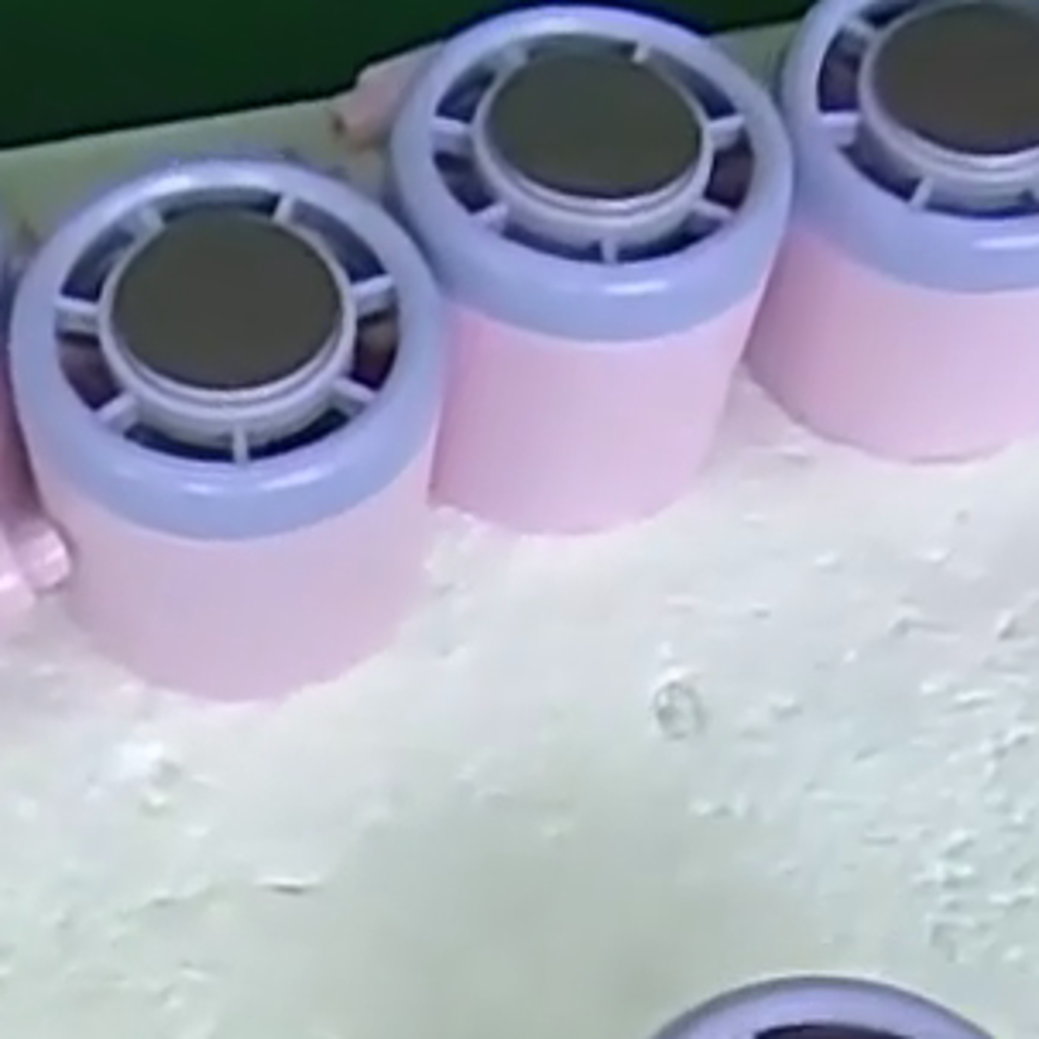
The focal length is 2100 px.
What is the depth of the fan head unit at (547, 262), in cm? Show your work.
Endpoints: (564, 5), (564, 532)
Physical size ≈ 7.7 cm
Size in pixels = 532 - 5 = 527 px
Depth = focal length · physical size / size in pixels = 2100 · 7.7 / 527 = 30.7 cm
